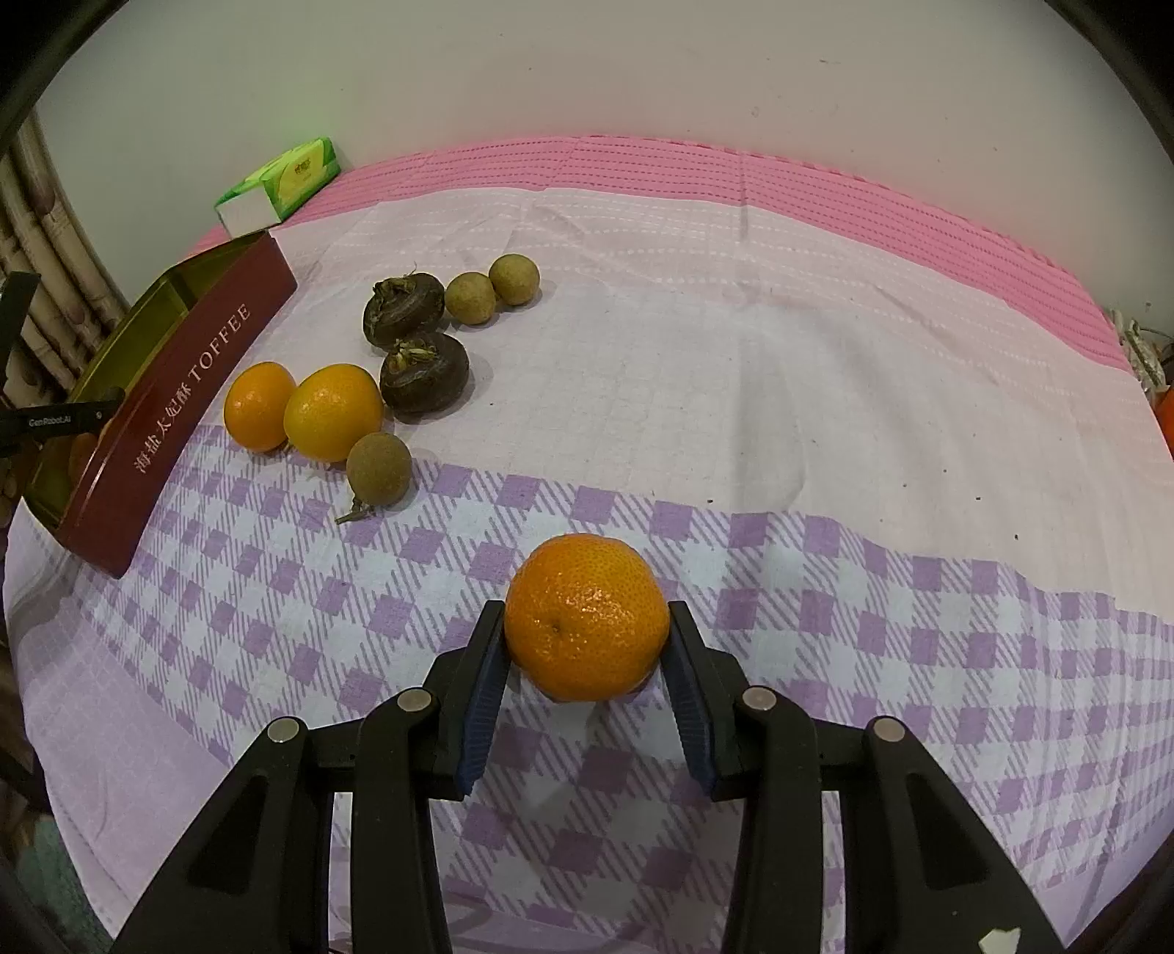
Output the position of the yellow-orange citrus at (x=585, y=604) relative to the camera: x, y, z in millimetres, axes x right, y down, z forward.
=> (0, 23, 98)
